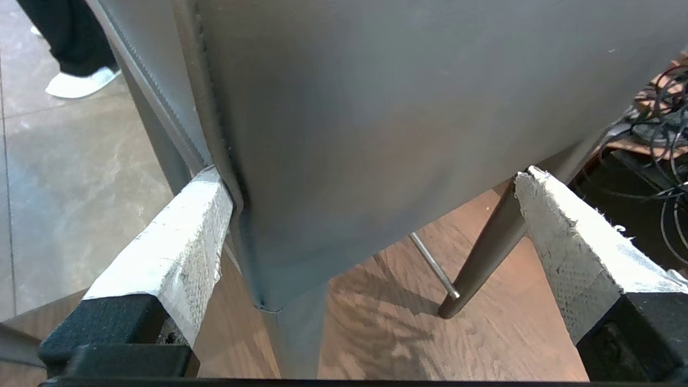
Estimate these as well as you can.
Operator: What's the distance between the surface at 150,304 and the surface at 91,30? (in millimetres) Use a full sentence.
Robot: The real-world distance between the surface at 150,304 and the surface at 91,30 is approximately 1283 millimetres.
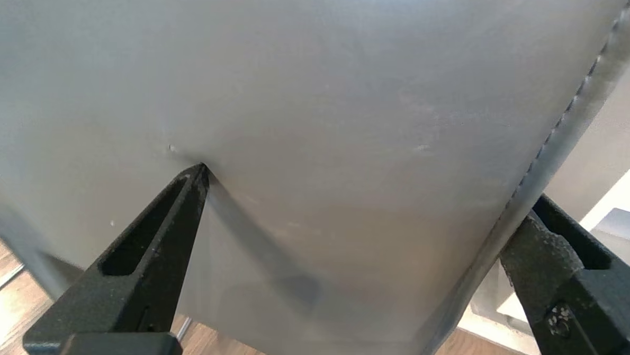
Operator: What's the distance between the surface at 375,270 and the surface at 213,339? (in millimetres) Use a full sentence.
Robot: The real-world distance between the surface at 375,270 and the surface at 213,339 is approximately 733 millimetres.
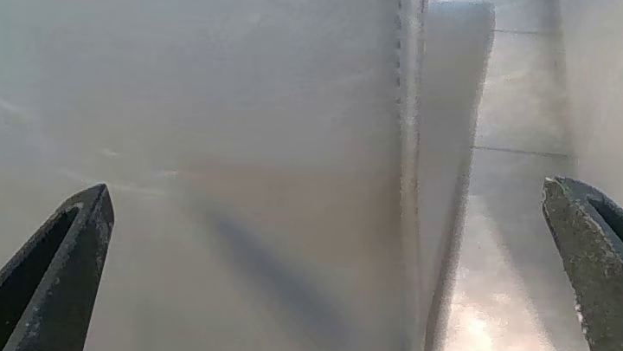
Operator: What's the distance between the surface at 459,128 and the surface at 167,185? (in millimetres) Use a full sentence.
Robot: The real-world distance between the surface at 459,128 and the surface at 167,185 is approximately 237 millimetres.
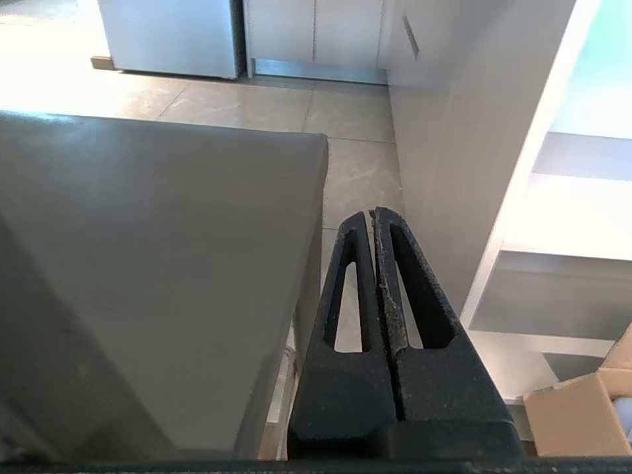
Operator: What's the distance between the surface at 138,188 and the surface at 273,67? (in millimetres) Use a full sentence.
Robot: The real-world distance between the surface at 138,188 and the surface at 273,67 is approximately 1930 millimetres.
